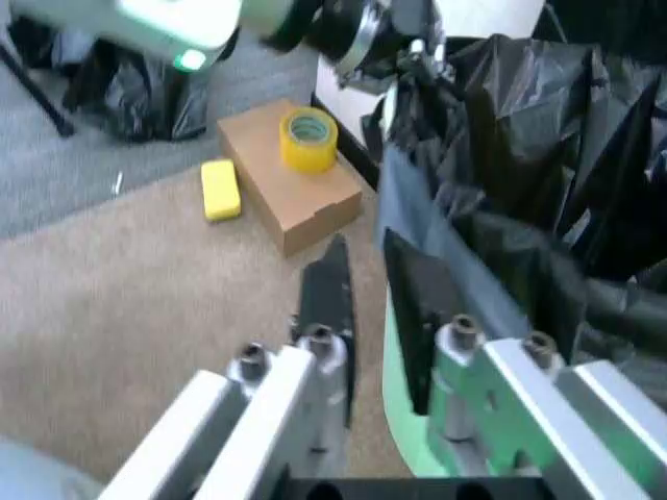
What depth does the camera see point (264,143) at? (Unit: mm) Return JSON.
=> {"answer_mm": 724}
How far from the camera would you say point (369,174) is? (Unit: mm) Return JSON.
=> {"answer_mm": 790}
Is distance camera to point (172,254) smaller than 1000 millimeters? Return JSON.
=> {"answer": true}
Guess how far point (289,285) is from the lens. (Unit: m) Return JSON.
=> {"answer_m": 0.606}
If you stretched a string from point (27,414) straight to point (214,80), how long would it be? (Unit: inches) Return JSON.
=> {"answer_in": 28.8}
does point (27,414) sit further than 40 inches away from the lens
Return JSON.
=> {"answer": false}
